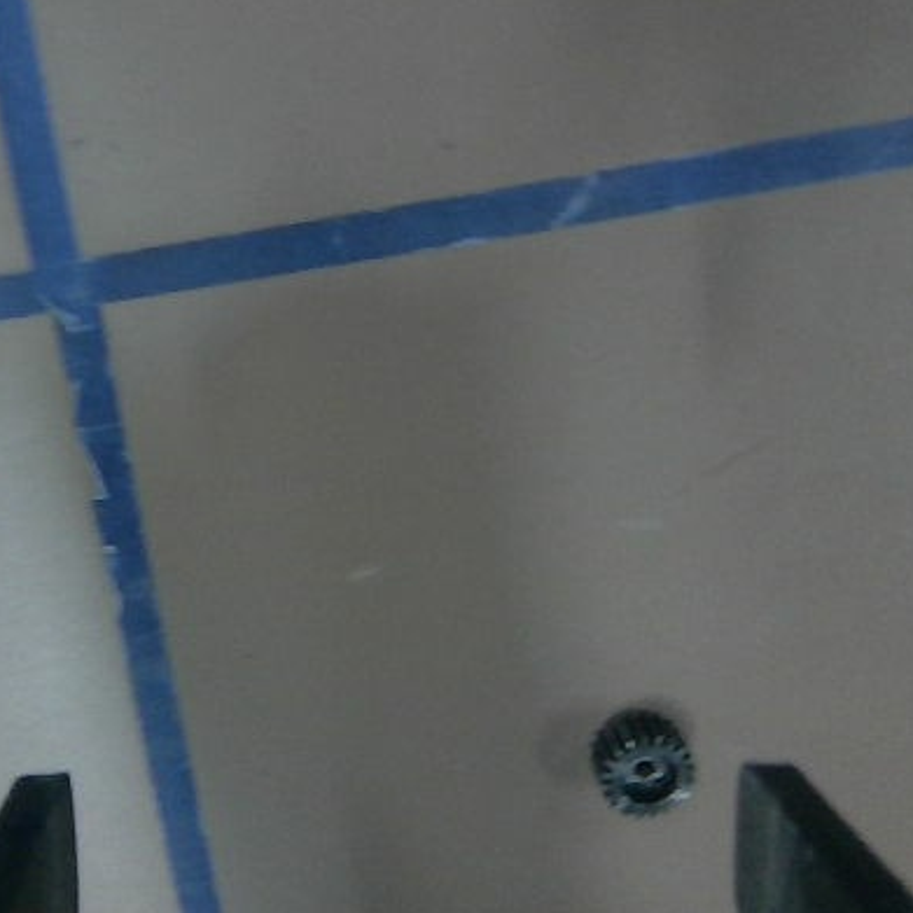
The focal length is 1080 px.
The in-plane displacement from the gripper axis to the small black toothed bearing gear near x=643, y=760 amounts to 6.3 centimeters right and 3.5 centimeters down.
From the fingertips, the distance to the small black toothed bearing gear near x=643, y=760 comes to 11.3 centimeters.
